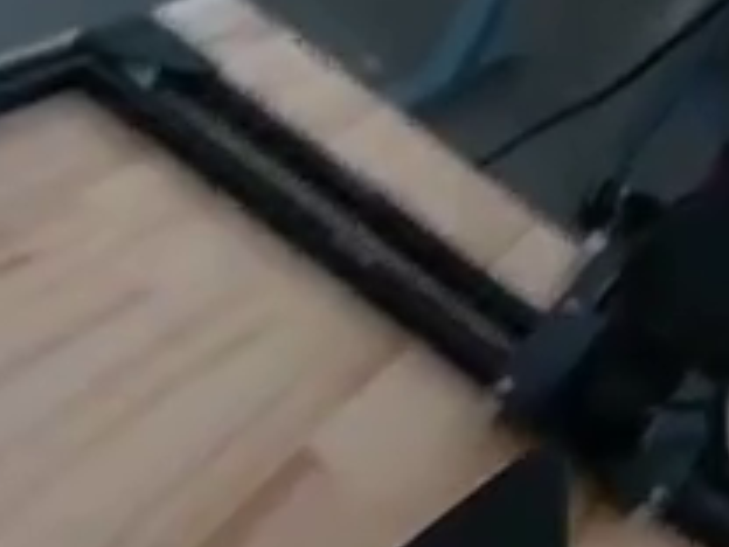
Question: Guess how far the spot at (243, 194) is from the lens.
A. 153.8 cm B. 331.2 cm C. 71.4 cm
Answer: C.

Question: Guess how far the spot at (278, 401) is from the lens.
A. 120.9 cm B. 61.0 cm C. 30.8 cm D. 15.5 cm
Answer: B.

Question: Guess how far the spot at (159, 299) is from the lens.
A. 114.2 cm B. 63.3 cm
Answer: B.

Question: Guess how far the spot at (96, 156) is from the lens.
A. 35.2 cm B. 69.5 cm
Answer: B.

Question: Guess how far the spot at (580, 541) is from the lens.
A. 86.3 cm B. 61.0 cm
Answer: B.

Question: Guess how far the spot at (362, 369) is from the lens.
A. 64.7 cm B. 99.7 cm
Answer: A.

